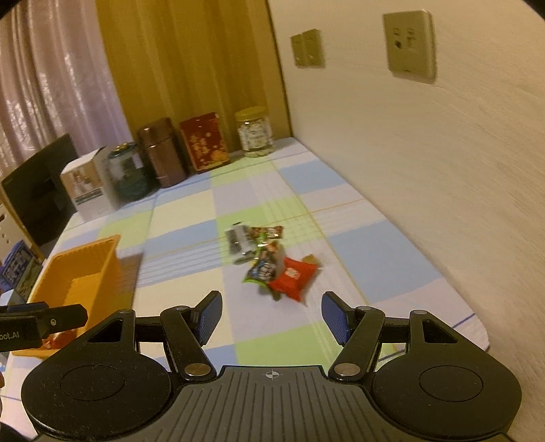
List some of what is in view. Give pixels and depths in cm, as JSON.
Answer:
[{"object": "tray", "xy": [102, 251], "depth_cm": 44.1}]

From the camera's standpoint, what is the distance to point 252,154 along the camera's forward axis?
72.9cm

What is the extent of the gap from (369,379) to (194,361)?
0.05 meters

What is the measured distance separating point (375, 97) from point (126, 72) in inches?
27.08

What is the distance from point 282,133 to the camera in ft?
2.66

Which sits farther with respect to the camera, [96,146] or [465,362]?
[96,146]

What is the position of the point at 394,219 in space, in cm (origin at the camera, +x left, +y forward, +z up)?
(-21.2, 40.4, 2.9)

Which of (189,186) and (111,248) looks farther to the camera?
(189,186)

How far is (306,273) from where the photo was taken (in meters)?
0.34

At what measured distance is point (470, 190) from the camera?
219 millimetres

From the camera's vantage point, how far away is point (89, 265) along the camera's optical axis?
0.45 metres

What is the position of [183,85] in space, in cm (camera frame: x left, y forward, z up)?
(26.4, 63.5, 45.0)

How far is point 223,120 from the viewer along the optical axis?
2.413 feet

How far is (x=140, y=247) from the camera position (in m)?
0.50

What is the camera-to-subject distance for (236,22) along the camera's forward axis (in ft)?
1.81

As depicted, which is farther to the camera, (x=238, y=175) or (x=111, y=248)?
(x=238, y=175)

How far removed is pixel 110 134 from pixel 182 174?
111.6 centimetres

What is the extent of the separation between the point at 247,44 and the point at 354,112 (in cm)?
45.9
